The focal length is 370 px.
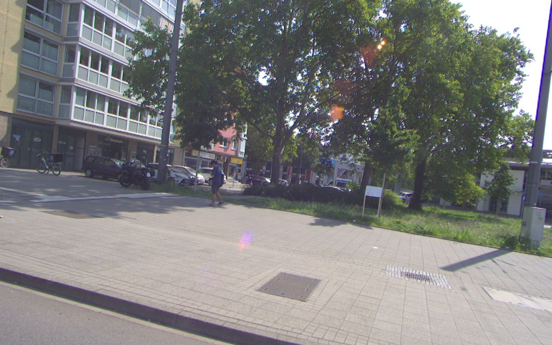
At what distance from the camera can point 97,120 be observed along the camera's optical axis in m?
27.7

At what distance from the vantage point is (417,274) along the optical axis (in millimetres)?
7295

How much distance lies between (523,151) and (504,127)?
19.9 feet

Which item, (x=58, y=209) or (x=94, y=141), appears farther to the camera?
(x=94, y=141)

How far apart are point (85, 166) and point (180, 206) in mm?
15455

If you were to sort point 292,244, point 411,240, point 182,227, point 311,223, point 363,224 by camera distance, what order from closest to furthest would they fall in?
point 292,244 < point 182,227 < point 411,240 < point 311,223 < point 363,224

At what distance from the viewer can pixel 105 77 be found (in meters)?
28.0

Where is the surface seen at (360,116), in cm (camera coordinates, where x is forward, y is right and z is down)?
(2569, 579, -371)

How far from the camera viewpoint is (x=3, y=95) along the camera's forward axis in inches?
890

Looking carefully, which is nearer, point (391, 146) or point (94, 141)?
point (391, 146)

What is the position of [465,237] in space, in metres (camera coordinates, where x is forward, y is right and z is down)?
(12.70, 6.50, 2.13)

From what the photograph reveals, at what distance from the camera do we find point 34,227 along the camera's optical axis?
6.84m

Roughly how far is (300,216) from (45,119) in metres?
20.6

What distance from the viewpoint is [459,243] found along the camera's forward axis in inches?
473

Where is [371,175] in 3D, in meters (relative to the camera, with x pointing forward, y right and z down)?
(37.51, 9.56, 0.33)

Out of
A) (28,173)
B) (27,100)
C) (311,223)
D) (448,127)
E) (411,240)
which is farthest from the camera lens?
(448,127)

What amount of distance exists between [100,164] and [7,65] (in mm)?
7477

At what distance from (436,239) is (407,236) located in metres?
0.98

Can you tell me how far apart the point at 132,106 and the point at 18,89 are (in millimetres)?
8991

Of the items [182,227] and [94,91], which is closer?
[182,227]

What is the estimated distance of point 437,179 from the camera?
124 feet

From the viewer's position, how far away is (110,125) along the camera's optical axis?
2885 cm

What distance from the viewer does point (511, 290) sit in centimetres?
687
